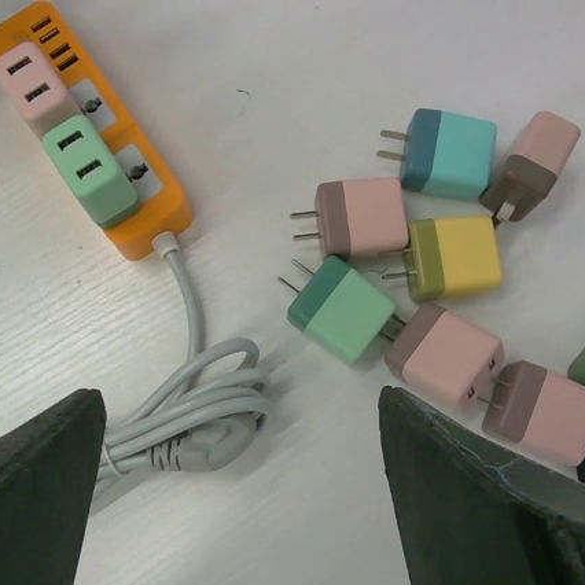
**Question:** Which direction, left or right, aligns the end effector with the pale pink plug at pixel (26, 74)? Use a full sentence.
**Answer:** To bring the tool in line with the pale pink plug at pixel (26, 74), nudge it left.

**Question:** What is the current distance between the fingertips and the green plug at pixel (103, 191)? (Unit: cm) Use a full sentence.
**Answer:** Distance from the claw tips to the green plug at pixel (103, 191) is estimated at 16.8cm.

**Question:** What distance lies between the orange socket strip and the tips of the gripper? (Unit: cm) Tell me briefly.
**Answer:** The orange socket strip sits 30.2cm from the gripper's fingertips.

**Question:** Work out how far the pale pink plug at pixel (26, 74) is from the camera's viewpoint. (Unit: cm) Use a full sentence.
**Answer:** Looking through the camera, the pale pink plug at pixel (26, 74) is about 28.8cm away.

